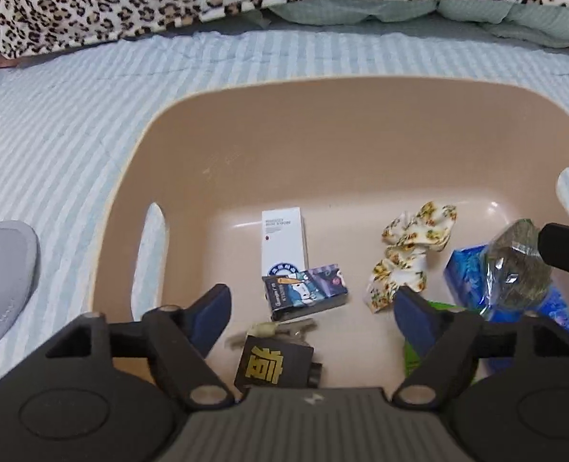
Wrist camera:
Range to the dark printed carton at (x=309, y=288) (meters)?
That's 0.230 meters.
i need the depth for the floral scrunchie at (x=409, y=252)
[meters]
About 0.227 meters.
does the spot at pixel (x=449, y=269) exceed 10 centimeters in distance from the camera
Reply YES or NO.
YES.
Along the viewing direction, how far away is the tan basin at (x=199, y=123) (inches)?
Approximately 8.7 inches.
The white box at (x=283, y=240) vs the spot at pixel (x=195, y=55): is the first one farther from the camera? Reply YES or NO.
NO.
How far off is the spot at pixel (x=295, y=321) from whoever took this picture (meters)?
It's roughly 0.238 meters from the lens.
